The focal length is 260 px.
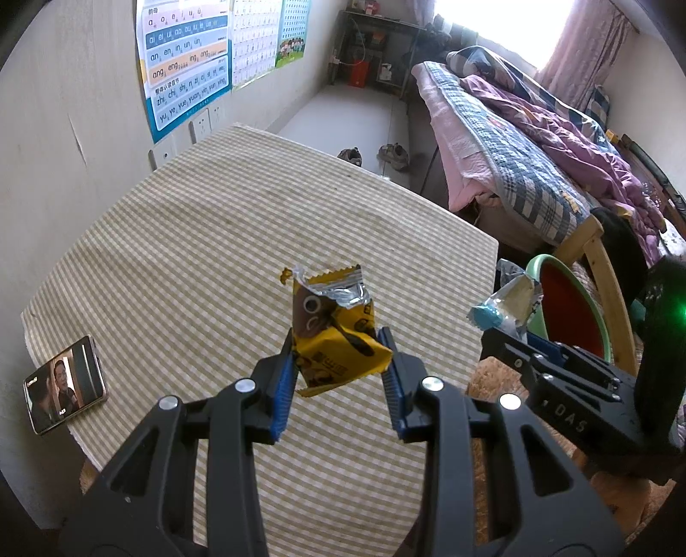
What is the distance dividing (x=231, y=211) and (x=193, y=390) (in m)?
0.219

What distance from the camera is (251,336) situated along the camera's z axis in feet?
0.762

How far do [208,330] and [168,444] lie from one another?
19.8 cm

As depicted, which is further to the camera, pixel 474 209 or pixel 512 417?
pixel 474 209

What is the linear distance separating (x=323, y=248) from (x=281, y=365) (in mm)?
221

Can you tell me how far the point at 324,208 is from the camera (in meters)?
0.341

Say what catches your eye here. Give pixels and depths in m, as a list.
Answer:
- bench (192, 240): 0.279 m
- yellow wrapper (332, 338): 0.101 m

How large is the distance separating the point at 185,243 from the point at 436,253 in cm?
31.6

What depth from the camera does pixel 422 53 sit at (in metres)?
1.542

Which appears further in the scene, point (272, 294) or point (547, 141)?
point (547, 141)

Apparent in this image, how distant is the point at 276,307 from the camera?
253 mm

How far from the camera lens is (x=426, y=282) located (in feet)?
0.988

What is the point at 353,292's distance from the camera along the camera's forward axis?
0.123m

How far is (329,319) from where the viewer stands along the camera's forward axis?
0.111m

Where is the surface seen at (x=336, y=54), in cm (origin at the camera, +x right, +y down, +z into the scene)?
(-4.3, -182.8, 169.3)

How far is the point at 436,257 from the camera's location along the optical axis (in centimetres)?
32.7

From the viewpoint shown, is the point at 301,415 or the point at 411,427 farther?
the point at 301,415

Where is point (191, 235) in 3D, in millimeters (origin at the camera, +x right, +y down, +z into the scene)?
(-183, -42, 283)
